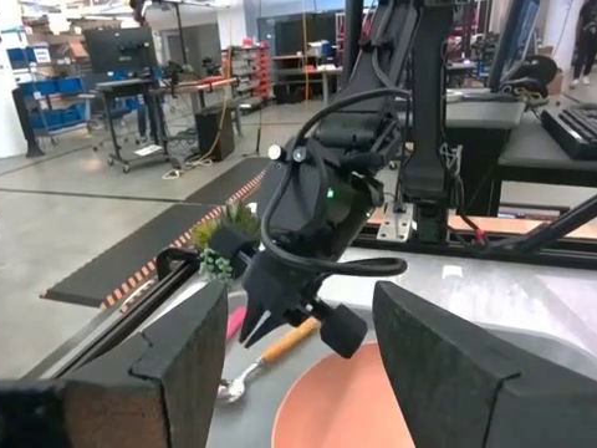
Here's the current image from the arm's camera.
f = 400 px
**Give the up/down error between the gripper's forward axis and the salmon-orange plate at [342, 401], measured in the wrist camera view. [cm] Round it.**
down by 27

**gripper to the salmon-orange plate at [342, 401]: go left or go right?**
right

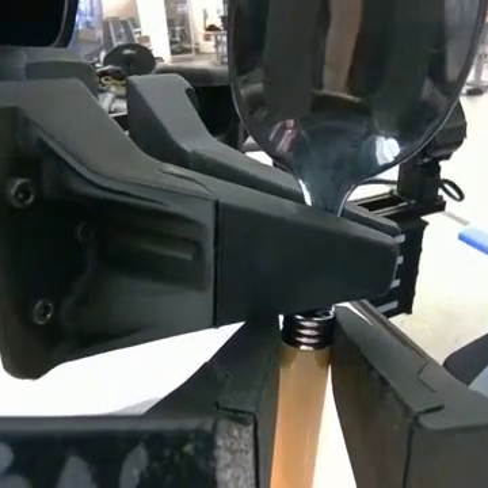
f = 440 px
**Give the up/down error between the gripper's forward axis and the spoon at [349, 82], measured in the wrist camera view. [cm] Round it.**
up by 6

